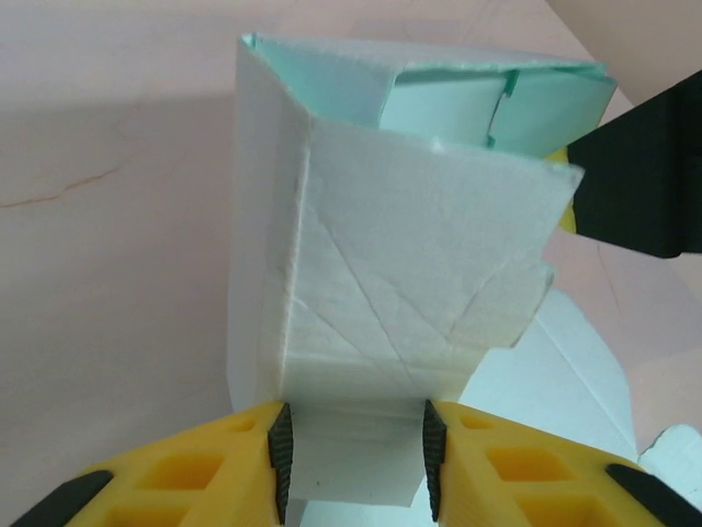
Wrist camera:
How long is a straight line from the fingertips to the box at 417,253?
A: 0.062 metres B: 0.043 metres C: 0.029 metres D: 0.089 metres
B
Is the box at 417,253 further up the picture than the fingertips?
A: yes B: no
A
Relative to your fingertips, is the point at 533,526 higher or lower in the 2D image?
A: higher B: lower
B
